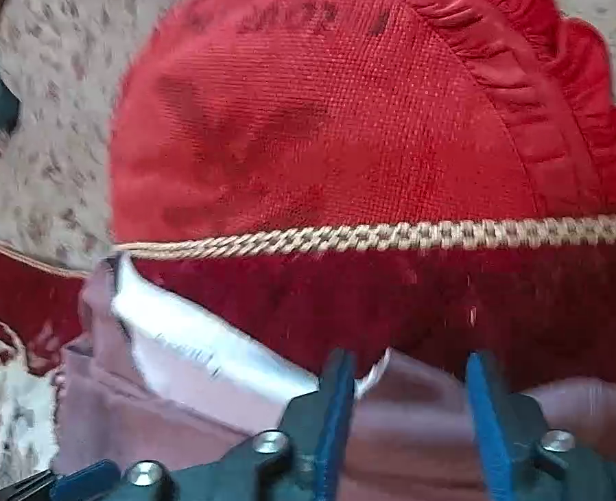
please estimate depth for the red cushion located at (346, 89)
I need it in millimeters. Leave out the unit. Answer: 161
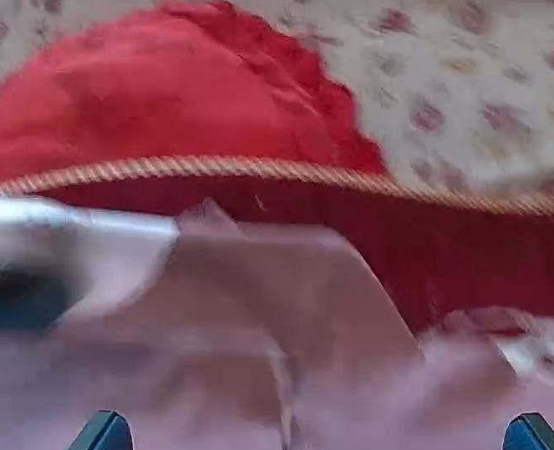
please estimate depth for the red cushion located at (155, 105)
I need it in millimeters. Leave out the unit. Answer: 352
